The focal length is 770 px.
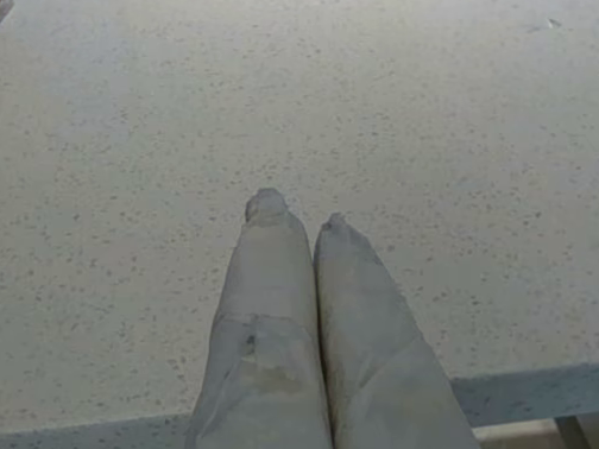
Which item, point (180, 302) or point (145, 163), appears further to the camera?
point (145, 163)

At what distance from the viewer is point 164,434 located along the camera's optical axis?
0.316 meters

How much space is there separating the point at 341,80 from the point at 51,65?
21.2cm

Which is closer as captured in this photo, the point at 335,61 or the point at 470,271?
the point at 470,271

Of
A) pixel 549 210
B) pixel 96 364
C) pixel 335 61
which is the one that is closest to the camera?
pixel 96 364

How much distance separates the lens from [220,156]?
45.8 centimetres

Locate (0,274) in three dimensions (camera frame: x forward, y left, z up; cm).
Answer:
(38.6, 15.6, -2.6)

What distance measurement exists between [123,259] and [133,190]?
0.194 ft

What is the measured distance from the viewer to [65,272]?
15.17 inches

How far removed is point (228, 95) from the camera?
51.2 centimetres

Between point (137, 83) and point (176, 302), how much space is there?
0.221 meters

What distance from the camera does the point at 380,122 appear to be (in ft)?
1.566

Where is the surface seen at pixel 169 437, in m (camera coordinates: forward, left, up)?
(0.319, 0.056, -0.092)

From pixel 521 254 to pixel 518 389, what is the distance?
0.246 feet

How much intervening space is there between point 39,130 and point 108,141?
0.053m

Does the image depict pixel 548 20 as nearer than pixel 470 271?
No

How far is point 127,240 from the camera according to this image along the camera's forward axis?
40.3 cm

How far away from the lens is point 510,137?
46.0 centimetres

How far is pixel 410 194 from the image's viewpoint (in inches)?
16.60

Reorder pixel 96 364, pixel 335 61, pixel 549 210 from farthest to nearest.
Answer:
1. pixel 335 61
2. pixel 549 210
3. pixel 96 364

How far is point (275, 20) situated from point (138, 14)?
112 millimetres

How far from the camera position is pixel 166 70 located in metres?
0.542

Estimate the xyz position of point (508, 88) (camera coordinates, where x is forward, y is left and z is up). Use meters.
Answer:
(0.502, -0.130, 0.084)
